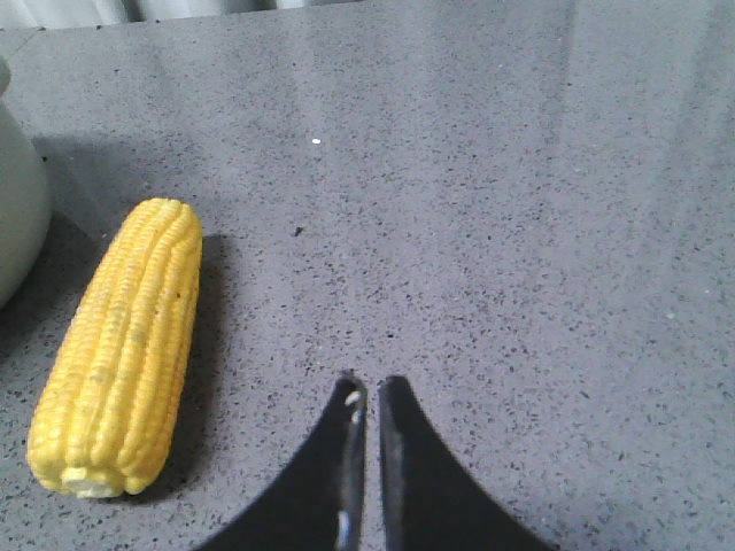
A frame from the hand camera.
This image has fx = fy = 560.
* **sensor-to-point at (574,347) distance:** 25.9 centimetres.
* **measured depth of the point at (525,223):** 32.1 centimetres.
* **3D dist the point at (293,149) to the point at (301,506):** 35.0 centimetres.
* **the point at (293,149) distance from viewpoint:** 39.9 centimetres.
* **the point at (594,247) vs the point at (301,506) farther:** The point at (594,247).
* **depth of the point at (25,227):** 30.1 centimetres.
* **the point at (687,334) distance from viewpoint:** 25.8 centimetres.
